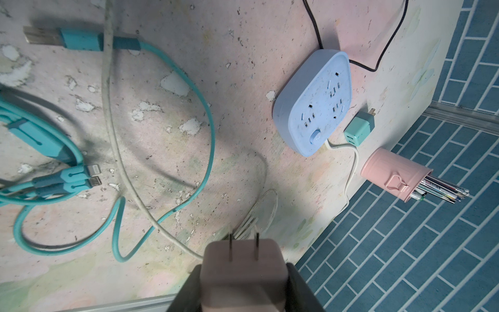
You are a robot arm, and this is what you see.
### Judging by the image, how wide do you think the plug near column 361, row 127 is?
4 cm

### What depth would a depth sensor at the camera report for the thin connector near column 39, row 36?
9 cm

